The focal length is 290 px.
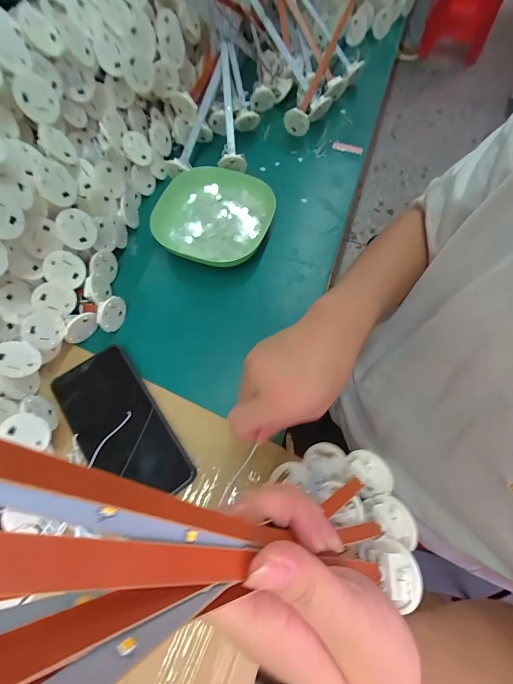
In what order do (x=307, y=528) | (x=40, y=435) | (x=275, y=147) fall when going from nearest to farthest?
(x=307, y=528) < (x=40, y=435) < (x=275, y=147)

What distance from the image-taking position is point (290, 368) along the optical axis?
0.732 ft

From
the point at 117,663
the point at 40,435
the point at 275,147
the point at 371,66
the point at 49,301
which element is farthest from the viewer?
the point at 371,66

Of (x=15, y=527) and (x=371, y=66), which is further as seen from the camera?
(x=371, y=66)

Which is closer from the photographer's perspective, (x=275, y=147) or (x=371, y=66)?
(x=275, y=147)

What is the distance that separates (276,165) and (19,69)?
29.8 cm

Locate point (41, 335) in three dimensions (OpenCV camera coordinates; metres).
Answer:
(-0.211, -0.006, 0.285)

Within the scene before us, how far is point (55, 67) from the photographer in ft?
1.02

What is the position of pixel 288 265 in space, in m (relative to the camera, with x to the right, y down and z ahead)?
(0.040, -0.097, 0.366)

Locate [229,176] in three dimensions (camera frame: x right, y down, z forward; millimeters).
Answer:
(-36, -220, 385)

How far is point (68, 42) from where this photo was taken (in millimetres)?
306

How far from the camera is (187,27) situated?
1.283 ft

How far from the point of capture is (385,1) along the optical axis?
0.55 m

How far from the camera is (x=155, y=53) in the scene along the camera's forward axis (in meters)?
0.36

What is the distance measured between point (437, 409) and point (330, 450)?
10.5 cm

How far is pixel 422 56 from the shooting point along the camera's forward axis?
6.197 feet

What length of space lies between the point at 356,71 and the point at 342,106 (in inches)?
2.56

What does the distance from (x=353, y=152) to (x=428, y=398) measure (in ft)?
1.26

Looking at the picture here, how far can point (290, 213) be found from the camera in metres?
0.40

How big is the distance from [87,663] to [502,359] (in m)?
0.25

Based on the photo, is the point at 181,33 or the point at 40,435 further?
the point at 181,33

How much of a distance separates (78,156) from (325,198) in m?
0.31

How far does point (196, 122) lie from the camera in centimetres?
42.5
